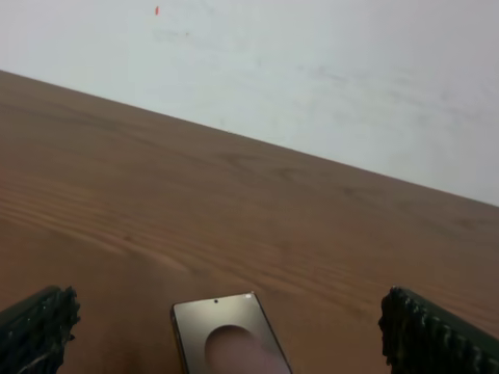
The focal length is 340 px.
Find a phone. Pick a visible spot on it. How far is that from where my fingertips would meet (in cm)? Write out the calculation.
Where the fingertips would meet: pixel (225, 306), depth ≈ 9.5 cm
Phone: pixel (228, 343), depth ≈ 25.8 cm
Ahead = object depth - fingertip depth = 25.8 - 9.5 = 16.3 cm
Right of the fingertips ≈ 0.0 cm
Down from the fingertips ≈ 8.6 cm
Distance = sqrt(ahead^2 + right^2 + down^2) = sqrt(16.3^2 + 0.0^2 + 8.6^2) = 18.4 cm
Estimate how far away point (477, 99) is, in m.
0.55
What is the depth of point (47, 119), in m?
0.50
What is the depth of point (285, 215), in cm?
44.1
